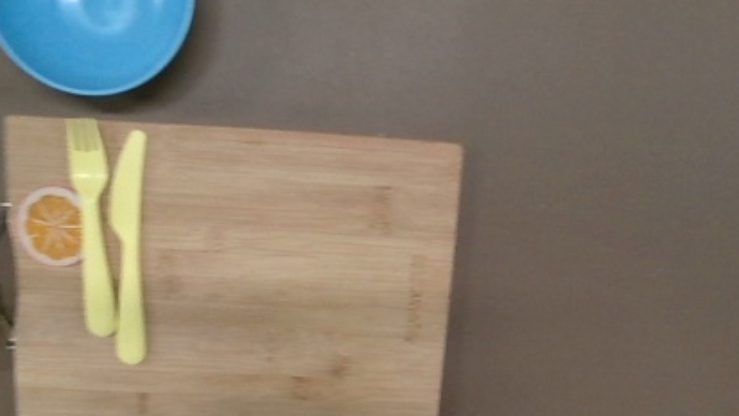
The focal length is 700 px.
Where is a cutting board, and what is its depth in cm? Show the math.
Pixel: (296, 251)
Edge pixels: (16, 270), (450, 297)
Size in the image = √((450 - 16)² + (297 - 270)²) = 435 px
Physical size ≈ 32.2 cm
Distance from the camera = focal length · physical size / size in the image = 700 · 32.2 / 435 = 51.8 cm
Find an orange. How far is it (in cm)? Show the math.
Pixel: (51, 210)
Edge pixels: (49, 187), (49, 264)
Size in the image = 264 - 187 = 77 px
Physical size ≈ 5.6 cm
Distance from the camera = focal length · physical size / size in the image = 700 · 5.6 / 77 = 50.9 cm
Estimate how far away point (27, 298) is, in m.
0.513
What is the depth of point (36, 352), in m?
0.523
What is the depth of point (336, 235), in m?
0.515
